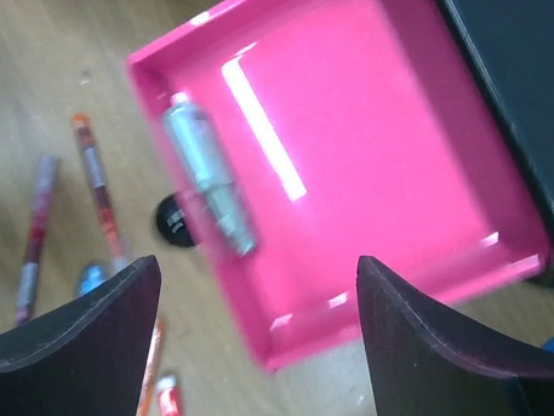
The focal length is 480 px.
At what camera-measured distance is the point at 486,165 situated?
21.1 centimetres

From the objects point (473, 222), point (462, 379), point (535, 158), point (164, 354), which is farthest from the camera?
point (164, 354)

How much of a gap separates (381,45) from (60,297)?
0.287m

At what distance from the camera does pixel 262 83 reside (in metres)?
0.252

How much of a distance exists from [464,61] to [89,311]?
16.9 cm

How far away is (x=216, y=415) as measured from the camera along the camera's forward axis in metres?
0.354

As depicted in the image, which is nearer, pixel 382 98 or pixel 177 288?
pixel 382 98

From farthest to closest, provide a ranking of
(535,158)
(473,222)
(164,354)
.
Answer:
(164,354), (473,222), (535,158)

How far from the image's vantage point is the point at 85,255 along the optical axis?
0.358 metres

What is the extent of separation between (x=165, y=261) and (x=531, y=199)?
0.842 ft

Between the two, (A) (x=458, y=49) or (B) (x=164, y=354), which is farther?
(B) (x=164, y=354)

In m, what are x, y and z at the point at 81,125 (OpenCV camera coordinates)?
(-0.148, -0.062, 0.359)

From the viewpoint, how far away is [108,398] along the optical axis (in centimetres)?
10.3

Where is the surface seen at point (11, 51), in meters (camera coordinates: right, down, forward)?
(-0.207, -0.122, 0.367)

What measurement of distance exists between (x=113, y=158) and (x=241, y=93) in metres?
0.155

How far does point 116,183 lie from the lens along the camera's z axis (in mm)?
363

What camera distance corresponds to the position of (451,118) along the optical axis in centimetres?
22.4

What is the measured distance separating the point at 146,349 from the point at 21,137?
0.971 feet

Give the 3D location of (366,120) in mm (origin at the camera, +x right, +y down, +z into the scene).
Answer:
(46, -45, 243)

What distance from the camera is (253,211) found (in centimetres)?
25.5

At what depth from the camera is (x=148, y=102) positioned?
0.236 m

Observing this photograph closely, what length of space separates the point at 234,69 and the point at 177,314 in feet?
0.633

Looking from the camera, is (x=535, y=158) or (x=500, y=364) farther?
(x=535, y=158)
